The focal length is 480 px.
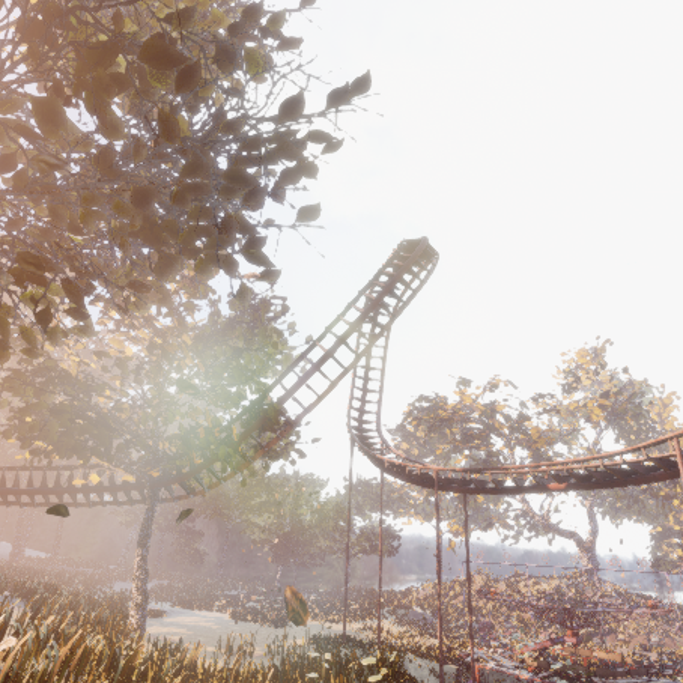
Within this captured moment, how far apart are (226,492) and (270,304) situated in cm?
5229

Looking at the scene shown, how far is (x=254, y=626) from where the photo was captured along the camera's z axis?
3149cm

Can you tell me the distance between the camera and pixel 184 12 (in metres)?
5.84

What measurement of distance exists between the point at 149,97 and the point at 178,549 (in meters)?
84.2

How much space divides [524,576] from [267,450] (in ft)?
170

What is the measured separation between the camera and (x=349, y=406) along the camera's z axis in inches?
1317

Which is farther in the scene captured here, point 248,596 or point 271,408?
point 248,596

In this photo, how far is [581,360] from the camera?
69.1 meters

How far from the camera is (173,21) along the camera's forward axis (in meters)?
5.90

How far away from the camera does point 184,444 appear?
20.3m

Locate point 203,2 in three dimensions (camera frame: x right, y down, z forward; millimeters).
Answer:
(-2755, -6708, 9863)

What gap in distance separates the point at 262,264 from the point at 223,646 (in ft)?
82.0

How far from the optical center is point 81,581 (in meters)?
53.8

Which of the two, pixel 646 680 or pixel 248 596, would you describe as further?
pixel 248 596

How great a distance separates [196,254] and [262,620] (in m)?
33.8

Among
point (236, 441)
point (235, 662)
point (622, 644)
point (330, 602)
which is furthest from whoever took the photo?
point (330, 602)

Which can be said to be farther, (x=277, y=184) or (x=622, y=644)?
(x=622, y=644)

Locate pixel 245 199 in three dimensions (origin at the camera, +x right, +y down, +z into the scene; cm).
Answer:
(-127, -186, 644)

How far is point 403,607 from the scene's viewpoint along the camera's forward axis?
160 ft

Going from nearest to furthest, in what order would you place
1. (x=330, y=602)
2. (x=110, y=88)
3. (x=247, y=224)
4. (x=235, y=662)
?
(x=110, y=88)
(x=247, y=224)
(x=235, y=662)
(x=330, y=602)

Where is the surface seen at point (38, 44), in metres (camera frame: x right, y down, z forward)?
(-3.23, -3.14, 5.22)

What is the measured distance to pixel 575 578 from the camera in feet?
184

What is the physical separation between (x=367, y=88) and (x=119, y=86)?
151 inches
